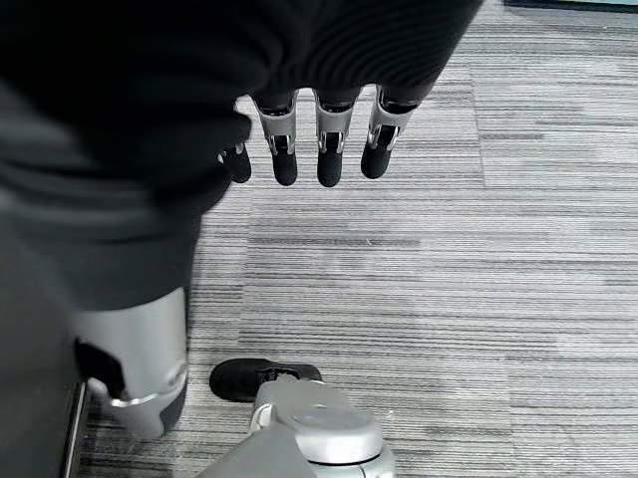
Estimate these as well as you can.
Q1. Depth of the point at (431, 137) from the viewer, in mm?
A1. approx. 630 mm

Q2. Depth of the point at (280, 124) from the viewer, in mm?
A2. approx. 145 mm

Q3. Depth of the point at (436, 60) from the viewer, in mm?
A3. approx. 82 mm

